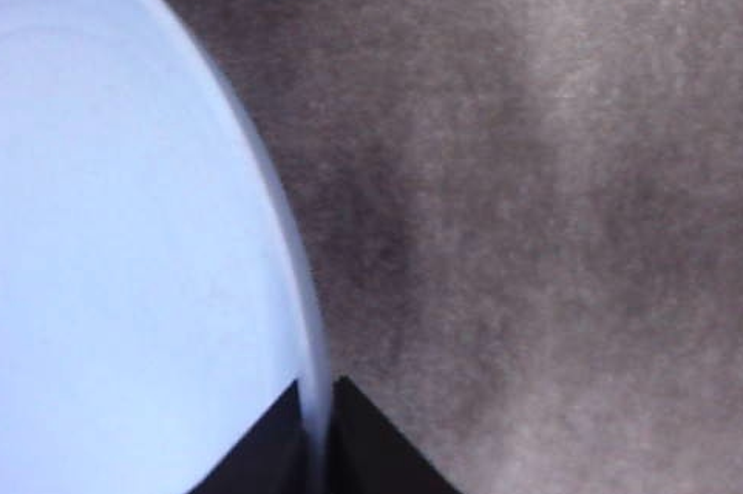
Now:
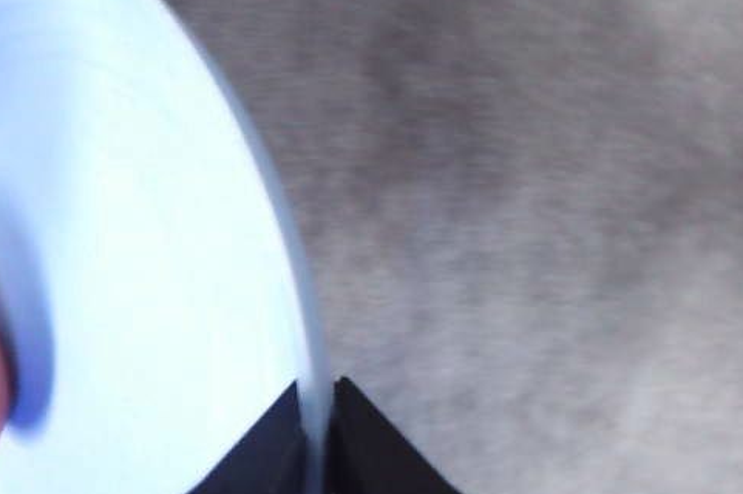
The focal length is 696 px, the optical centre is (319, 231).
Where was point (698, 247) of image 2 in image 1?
[494, 458]
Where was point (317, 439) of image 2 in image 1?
on the gripper
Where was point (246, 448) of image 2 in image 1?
on the gripper
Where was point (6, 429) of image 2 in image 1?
out of view
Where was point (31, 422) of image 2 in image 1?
out of view
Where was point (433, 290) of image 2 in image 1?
hidden
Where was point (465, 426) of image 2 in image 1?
out of view
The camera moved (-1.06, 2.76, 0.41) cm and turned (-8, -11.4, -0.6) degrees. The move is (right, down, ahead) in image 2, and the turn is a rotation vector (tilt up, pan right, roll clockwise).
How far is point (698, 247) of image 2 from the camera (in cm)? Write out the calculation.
Same point in image 1: (494, 458)
Lens distortion: small
With the camera's turn undone = (494, 458) rotated by (8, 11.4, 0.6) degrees = (640, 369)
Parallax in y = 369 − 247 = 122 px
Pixels from centre = 369 − 231 = 138 px
Depth = (focal length × move down − pixels from centre × move ahead) / parallax = (696 × 2.76 − 138 × 0.41) / 122 = (1920.96 − 56.58) / 122 = 1864.38 / 122 = 15.3 cm
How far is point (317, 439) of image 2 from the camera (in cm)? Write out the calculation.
Same point in image 1: it moves with the camera, so can't triangulate
Depth ≈ 10.1 cm
